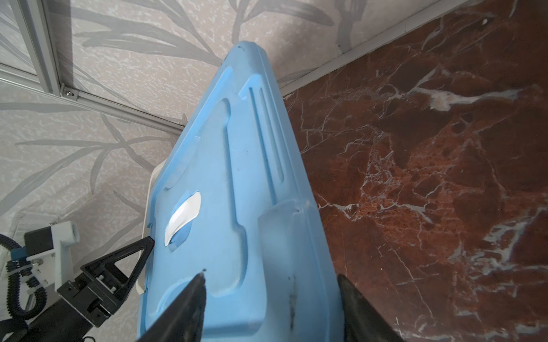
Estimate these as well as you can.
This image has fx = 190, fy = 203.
Estimate the gripper-frame move that brings the fingertips to the blue lid at 237,177. [centimeters] Answer: 2.3 cm left, 1.3 cm up, 7.7 cm forward
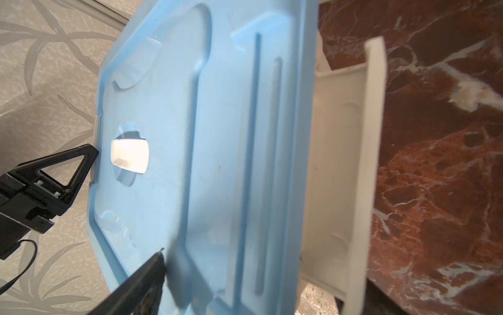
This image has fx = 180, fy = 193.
Estimate the gripper-frame move that brings the fingertips to the lid at 217,163. [centimeters] Answer: 1.0 cm left, 5.2 cm up, 0.4 cm forward
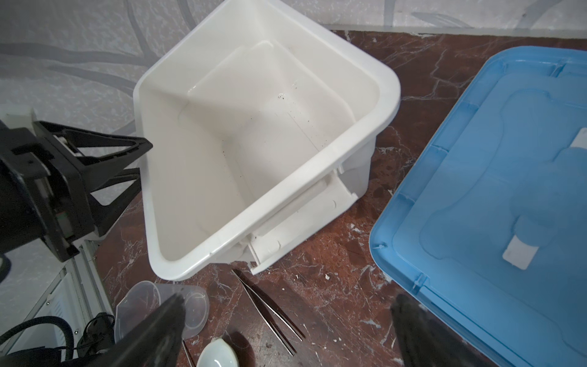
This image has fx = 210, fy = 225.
Estimate the gripper-frame move that brings the fingertips to the lid at 492,158. [centimeters] Answer: 25.1 cm right, 0.2 cm up, 17.0 cm forward
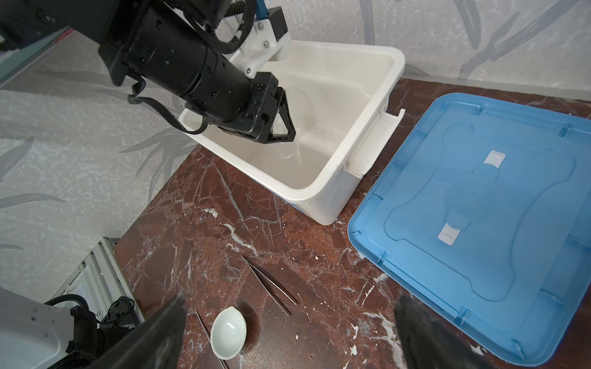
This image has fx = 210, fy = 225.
Estimate the gripper-frame move that brings the fingertips to the small white round dish at 228,332. [centimeters] Answer: 9.5 cm left, 27.2 cm down, 14.6 cm forward
